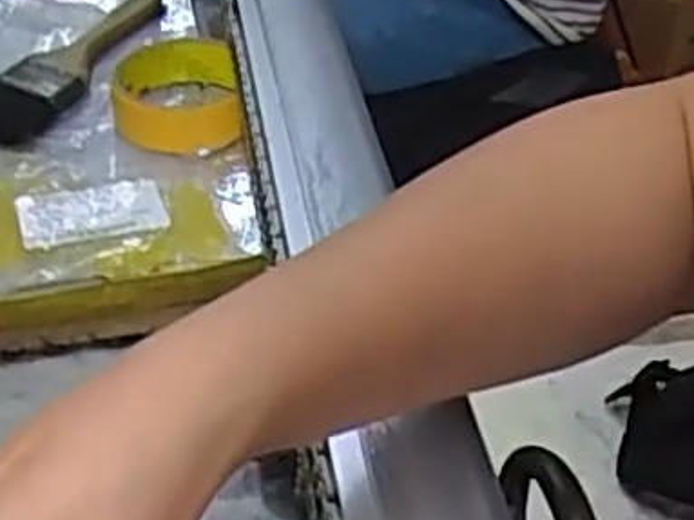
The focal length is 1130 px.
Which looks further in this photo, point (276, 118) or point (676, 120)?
point (276, 118)

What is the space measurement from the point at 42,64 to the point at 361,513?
0.426 m

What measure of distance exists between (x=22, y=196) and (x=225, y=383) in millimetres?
376

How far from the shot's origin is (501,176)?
329mm

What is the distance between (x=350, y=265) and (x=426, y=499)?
9.5cm

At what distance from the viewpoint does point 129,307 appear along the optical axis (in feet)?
1.801

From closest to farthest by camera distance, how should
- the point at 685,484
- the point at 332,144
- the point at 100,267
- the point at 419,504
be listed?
the point at 419,504, the point at 332,144, the point at 100,267, the point at 685,484

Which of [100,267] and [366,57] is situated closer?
[100,267]

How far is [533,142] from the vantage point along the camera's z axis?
1.133 ft

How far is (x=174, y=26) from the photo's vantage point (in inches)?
30.02

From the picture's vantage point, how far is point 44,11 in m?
0.737

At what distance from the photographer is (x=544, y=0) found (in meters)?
0.961

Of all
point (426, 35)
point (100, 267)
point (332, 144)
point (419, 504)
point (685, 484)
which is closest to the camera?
point (419, 504)

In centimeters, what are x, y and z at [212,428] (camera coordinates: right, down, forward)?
(-2.9, 3.7, 24.9)

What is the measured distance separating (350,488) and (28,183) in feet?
1.086

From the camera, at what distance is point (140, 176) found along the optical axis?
611mm

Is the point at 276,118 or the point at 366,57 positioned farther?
the point at 366,57

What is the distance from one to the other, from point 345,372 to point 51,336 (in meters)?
0.300

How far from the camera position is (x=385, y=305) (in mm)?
281

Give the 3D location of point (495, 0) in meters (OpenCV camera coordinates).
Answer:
(0.125, -0.218, 0.947)

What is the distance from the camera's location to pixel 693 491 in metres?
0.637

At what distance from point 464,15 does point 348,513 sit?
0.670 meters

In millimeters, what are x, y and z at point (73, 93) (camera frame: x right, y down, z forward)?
(-164, -100, 664)
